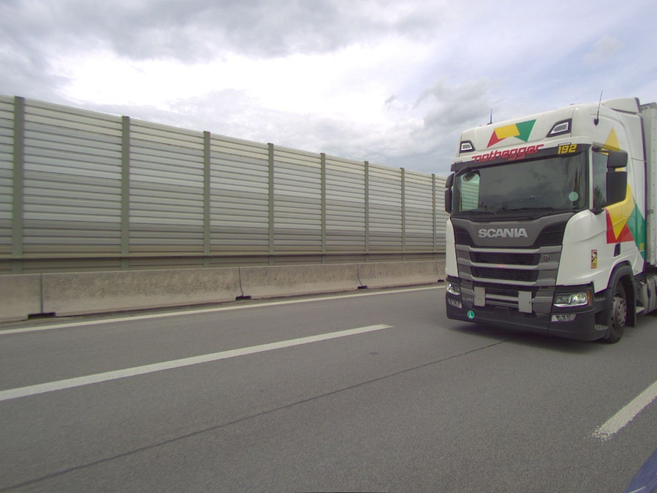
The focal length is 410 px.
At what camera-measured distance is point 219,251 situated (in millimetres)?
11456

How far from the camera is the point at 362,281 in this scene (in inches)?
501

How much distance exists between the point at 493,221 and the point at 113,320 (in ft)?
23.2

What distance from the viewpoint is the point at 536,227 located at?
6.01 m

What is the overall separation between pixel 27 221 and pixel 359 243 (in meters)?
9.46

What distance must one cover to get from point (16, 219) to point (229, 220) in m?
4.70

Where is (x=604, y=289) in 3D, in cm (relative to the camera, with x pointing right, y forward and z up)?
(402, 576, -60)

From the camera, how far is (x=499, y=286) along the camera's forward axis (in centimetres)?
656

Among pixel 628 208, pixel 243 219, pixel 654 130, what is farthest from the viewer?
pixel 243 219

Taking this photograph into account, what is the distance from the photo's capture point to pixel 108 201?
9.81 metres

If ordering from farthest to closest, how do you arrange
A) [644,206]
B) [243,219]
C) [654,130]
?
[243,219] > [654,130] > [644,206]

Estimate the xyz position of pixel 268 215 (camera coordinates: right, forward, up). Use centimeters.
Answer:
(-180, 1242, 91)

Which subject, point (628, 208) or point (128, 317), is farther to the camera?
point (128, 317)

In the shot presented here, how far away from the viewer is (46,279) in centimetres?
795

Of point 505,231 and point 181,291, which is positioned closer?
point 505,231

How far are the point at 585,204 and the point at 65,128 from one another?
34.0 feet

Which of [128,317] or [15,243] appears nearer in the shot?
[128,317]

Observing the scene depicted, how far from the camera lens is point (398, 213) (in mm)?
15978

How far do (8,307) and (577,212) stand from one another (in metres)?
9.52

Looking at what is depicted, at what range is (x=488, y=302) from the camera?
22.1 feet

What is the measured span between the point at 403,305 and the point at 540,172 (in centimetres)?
406

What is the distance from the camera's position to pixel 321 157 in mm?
13708

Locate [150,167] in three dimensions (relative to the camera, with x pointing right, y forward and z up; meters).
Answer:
(-4.46, 10.40, 1.91)
